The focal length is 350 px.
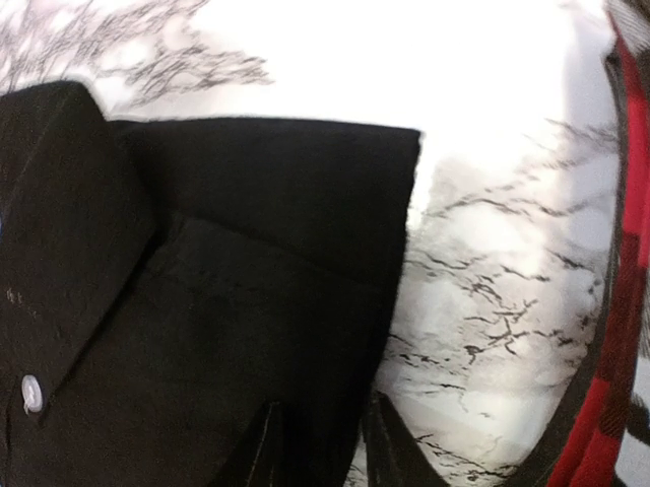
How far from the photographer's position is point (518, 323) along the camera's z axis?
8.9 centimetres

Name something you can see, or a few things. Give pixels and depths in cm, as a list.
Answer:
- black cloth (203,305): 10.3 cm

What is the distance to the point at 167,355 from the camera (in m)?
0.102

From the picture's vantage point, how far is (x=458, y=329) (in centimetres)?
9.2

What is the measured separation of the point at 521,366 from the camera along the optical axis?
0.088m

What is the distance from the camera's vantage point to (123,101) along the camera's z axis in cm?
12.3

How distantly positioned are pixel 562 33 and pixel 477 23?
3.4cm

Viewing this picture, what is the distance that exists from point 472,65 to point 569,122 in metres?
0.037

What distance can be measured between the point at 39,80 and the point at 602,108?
26.6 centimetres

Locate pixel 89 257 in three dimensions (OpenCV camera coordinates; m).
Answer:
(-0.071, 0.005, 0.094)

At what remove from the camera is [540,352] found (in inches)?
3.41

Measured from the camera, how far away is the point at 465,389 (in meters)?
0.091

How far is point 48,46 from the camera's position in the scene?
0.471ft

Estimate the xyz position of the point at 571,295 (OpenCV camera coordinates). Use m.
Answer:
(0.077, 0.017, 0.086)

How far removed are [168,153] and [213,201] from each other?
0.026 m
